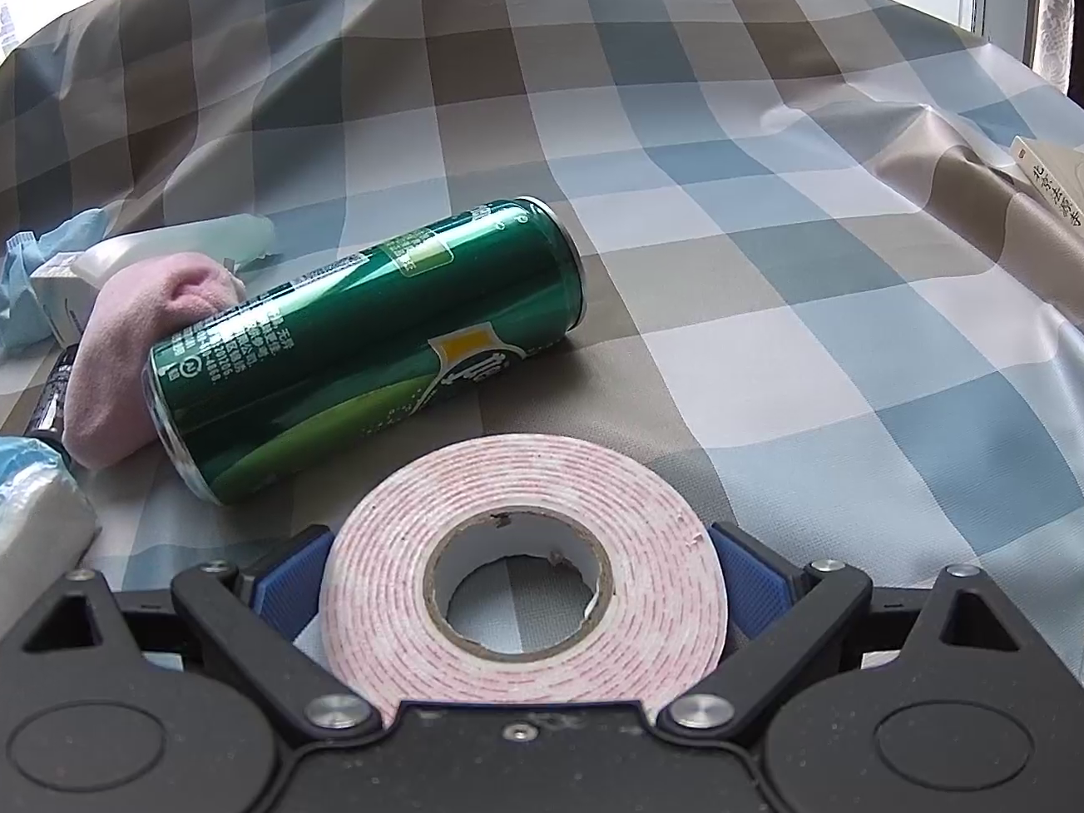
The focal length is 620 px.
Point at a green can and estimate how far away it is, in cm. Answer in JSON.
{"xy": [315, 364], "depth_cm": 16.8}
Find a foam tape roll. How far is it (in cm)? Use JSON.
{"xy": [472, 503], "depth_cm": 14.2}
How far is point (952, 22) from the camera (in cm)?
81.8
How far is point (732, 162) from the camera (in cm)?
33.9
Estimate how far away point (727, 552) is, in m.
0.13
